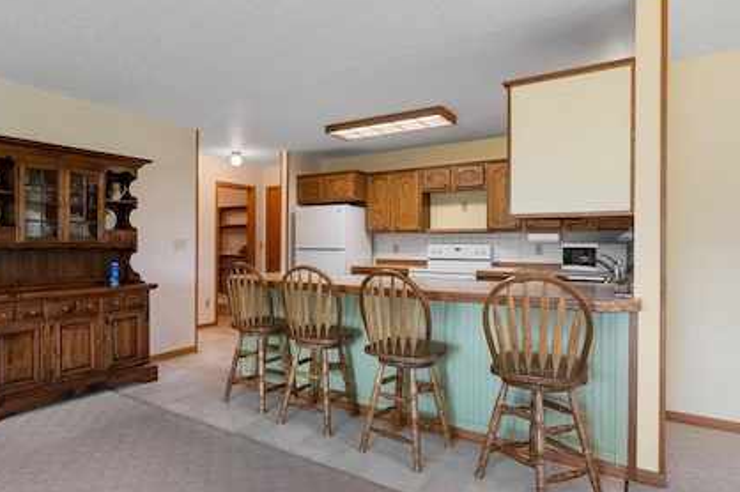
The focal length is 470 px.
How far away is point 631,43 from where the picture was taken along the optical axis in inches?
124

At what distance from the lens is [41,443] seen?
2.53 m

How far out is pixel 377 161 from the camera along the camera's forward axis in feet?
21.1

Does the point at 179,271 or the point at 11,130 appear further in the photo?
the point at 179,271

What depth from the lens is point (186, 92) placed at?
3712mm

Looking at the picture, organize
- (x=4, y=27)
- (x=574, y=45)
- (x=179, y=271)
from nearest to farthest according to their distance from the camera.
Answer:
(x=4, y=27)
(x=574, y=45)
(x=179, y=271)

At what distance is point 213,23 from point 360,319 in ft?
6.75

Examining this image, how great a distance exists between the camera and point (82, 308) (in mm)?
3281

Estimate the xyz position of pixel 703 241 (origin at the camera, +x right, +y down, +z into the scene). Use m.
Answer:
(2.16, -0.03, 3.36)

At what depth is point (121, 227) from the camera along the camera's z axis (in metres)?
3.88

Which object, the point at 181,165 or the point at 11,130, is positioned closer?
the point at 11,130

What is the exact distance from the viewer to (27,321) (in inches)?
117

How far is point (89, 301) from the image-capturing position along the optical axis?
10.9 ft

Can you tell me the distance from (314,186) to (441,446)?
4.12 metres

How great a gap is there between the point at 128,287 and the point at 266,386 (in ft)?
4.69

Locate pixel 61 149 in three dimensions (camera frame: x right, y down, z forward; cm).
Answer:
(-231, -72, 325)

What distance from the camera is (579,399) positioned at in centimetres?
263

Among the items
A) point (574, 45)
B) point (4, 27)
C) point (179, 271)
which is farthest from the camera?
point (179, 271)

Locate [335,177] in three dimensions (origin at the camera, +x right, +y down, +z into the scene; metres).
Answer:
(-0.48, -0.88, 6.08)

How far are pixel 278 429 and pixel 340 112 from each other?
116 inches

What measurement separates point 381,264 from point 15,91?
4.38 meters

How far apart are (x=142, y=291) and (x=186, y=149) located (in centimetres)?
174

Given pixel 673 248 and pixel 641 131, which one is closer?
pixel 641 131
